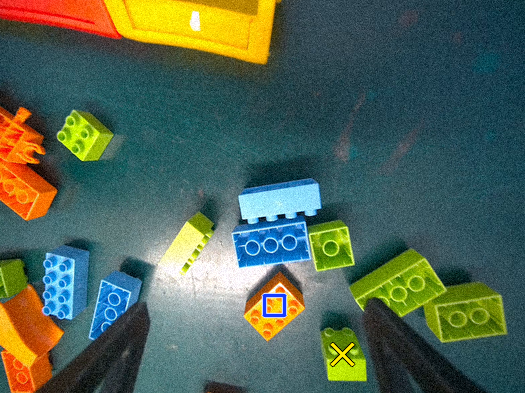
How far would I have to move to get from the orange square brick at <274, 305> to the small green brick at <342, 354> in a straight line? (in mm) 67
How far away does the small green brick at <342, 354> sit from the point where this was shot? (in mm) 194
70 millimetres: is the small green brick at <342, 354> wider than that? No.
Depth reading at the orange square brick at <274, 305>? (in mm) 203
